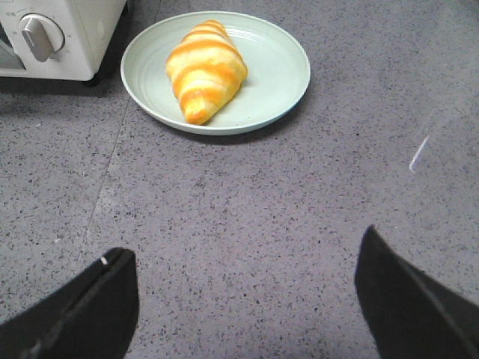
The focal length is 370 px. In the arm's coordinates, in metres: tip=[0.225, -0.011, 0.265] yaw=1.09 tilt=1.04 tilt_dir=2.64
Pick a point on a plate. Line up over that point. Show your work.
Plate: pixel (277, 61)
Where the gripper would land: below the image
Gap right in the image ≈ 0.048 m
Gap up in the image ≈ 0.315 m
Image right, in the arm's axes = (cos(yaw), sin(yaw)) = (cos(1.09), sin(1.09)) = (0.462, 0.887)
Image up, in the arm's axes = (-sin(yaw), cos(yaw)) = (-0.887, 0.462)
Move = gap right × image right + gap up × image up = 0.048 × (0.462, 0.887) + 0.315 × (-0.887, 0.462) = (-0.257, 0.188) m
Goal = tip + move = (0.225, -0.011) + (-0.257, 0.188) = (-0.032, 0.177) m
Length of the move = √((-0.257)² + 0.188²) = 0.318 m
Lined up before the move (within 0.02 m)? 0.318 ≥ 0.02, so no
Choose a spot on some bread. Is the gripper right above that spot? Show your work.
Bread: pixel (206, 70)
Where the gripper would land: below the image
Gap right in the image ≈ -0.029 m
Gap up in the image ≈ 0.252 m
Image right, in the arm's axes = (cos(yaw), sin(yaw)) = (cos(1.09), sin(1.09)) = (0.462, 0.887)
Image up, in the arm's axes = (-sin(yaw), cos(yaw)) = (-0.887, 0.462)
Move = gap right × image right + gap up × image up = -0.029 × (0.462, 0.887) + 0.252 × (-0.887, 0.462) = (-0.237, 0.091) m
Goal = tip + move = (0.225, -0.011) + (-0.237, 0.091) = (-0.012, 0.080) m
Length of the move = √((-0.237)² + 0.091²) = 0.254 m
Lined up (within 0.02 m)? 0.254 ≥ 0.02, so no
